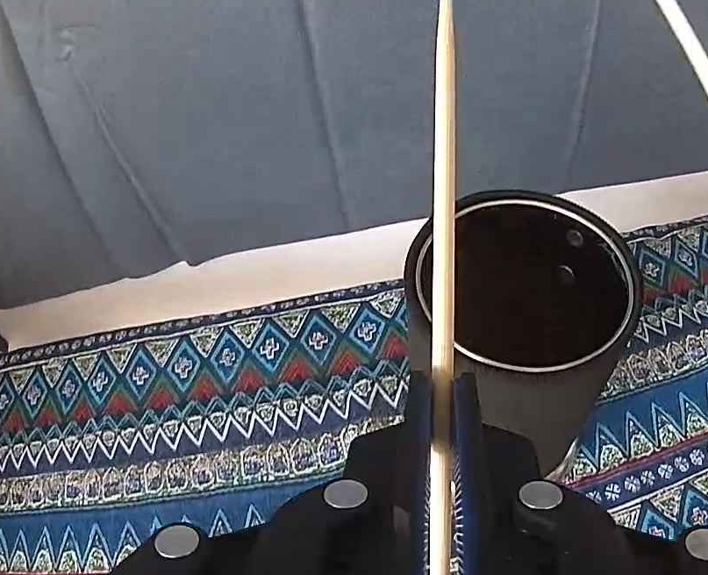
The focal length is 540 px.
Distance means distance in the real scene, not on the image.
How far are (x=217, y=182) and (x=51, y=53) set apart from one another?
0.161 m

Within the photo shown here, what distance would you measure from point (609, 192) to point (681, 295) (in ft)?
0.420

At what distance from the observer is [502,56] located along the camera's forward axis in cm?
34.3

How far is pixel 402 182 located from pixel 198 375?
8.66 inches

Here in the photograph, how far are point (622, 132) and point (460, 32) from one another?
0.611ft

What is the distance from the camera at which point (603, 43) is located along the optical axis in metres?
0.339

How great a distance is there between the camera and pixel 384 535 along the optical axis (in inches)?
2.96

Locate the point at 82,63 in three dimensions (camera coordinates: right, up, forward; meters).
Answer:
(-0.184, 0.141, 0.303)

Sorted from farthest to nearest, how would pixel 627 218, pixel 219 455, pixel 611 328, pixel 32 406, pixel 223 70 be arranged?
pixel 627 218, pixel 32 406, pixel 219 455, pixel 223 70, pixel 611 328

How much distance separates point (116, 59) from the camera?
0.305 metres

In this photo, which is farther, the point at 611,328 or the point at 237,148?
the point at 237,148

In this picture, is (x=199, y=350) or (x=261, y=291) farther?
(x=261, y=291)

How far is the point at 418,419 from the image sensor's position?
10.2cm

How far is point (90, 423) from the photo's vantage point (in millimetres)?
378

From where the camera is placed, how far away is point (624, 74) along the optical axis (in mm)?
362

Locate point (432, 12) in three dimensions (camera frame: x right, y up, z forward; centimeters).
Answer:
(4.6, 17.5, 31.2)

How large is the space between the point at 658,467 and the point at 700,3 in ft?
1.151

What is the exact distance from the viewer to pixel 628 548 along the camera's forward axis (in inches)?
2.46

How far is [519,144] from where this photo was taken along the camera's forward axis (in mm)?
408

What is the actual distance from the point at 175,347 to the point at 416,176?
23.5 centimetres

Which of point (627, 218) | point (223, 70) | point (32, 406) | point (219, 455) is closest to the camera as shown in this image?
point (223, 70)

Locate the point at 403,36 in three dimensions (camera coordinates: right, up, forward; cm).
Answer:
(2.8, 16.3, 32.4)

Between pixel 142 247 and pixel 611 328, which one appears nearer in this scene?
pixel 611 328
